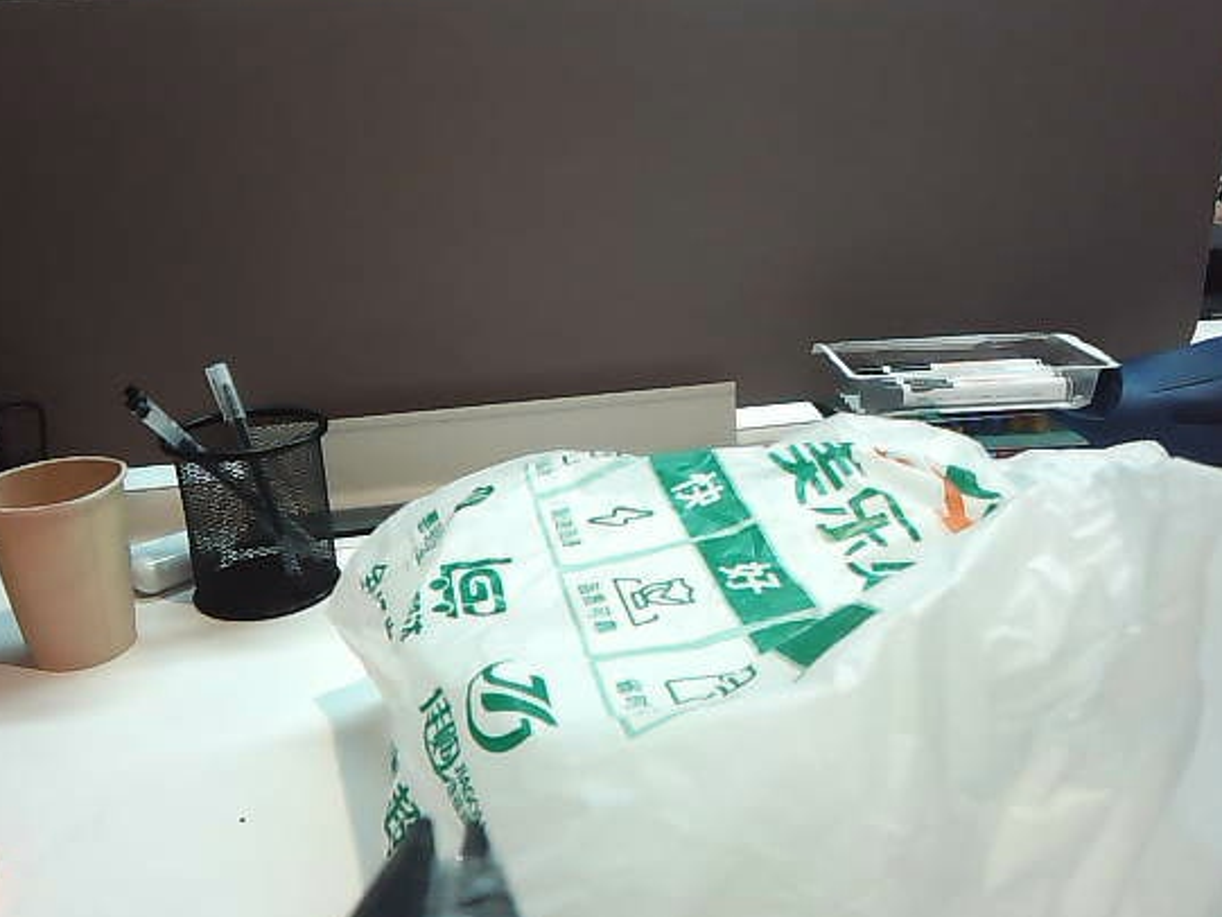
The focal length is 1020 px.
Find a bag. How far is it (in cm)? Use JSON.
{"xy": [830, 705], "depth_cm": 21.5}
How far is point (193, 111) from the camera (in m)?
0.68
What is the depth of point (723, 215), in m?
0.77
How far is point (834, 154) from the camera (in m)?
0.77
